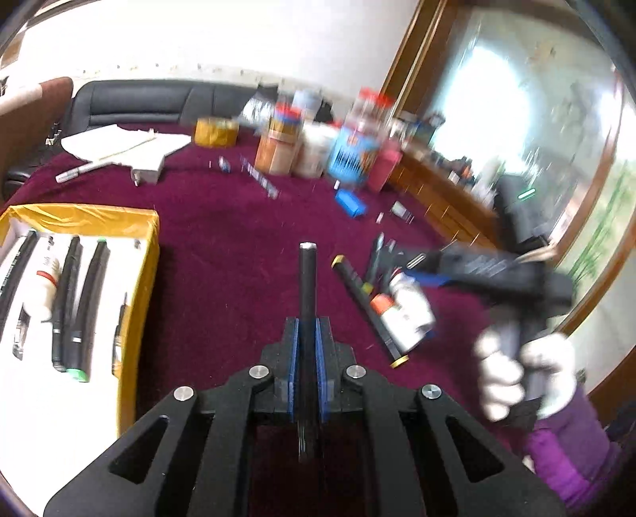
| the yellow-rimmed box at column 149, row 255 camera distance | 0.175 metres |
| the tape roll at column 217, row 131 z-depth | 0.477 metres |
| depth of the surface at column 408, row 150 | 1.199 metres |
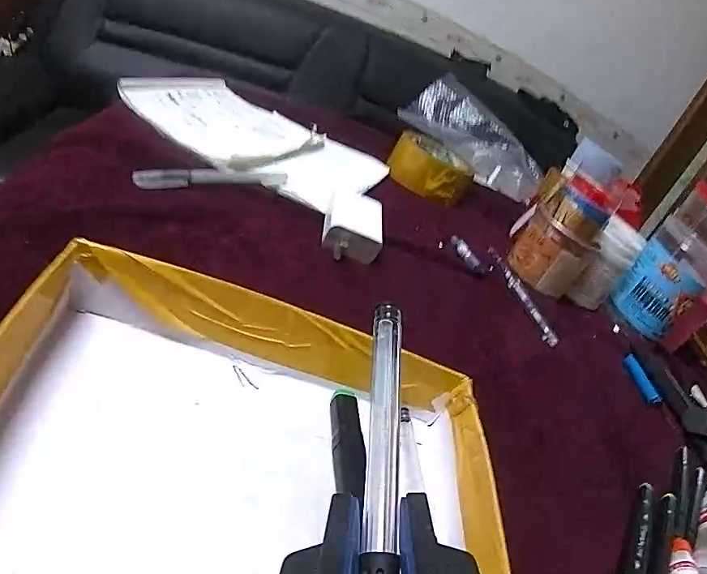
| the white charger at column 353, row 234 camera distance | 0.397 metres |
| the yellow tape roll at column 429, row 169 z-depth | 0.595 metres |
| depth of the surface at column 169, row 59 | 1.275 metres |
